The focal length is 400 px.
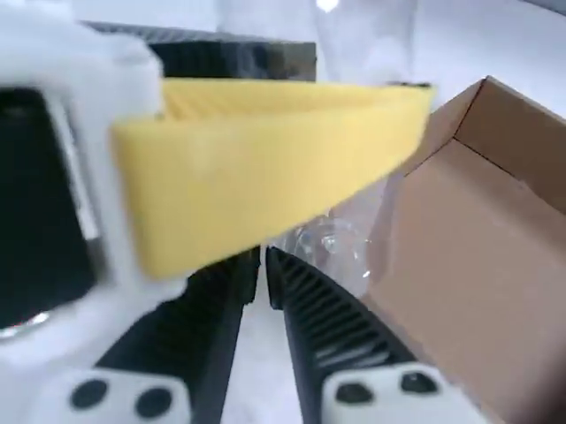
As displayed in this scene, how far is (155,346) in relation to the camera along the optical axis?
9.0cm

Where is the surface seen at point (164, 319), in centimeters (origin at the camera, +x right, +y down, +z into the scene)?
(-3.2, 2.6, 9.9)

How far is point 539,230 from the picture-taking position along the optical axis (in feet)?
0.84

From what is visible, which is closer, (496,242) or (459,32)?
(496,242)

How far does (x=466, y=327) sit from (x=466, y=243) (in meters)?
0.06

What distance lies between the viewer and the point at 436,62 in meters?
0.35

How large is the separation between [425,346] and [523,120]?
0.16m

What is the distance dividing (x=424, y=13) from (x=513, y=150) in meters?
0.20

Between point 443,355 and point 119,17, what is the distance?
1.358 feet

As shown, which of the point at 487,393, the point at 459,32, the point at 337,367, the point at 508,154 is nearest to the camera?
the point at 337,367

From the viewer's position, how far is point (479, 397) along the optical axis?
201 mm

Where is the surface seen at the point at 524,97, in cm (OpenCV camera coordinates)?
(14.6, -7.2, 25.2)

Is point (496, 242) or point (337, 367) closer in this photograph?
point (337, 367)

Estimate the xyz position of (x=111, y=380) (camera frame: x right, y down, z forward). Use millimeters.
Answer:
(-34, 32, 76)

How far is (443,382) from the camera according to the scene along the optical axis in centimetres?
7.9

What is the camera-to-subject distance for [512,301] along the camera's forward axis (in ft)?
0.76

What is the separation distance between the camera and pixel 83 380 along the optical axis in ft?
0.25

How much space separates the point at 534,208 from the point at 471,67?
149 millimetres

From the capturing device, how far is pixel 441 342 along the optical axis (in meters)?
0.22

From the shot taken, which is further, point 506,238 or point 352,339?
point 506,238

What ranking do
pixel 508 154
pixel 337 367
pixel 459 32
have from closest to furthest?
pixel 337 367, pixel 508 154, pixel 459 32

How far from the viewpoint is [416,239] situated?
0.26 m

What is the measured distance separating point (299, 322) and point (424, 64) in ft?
1.05
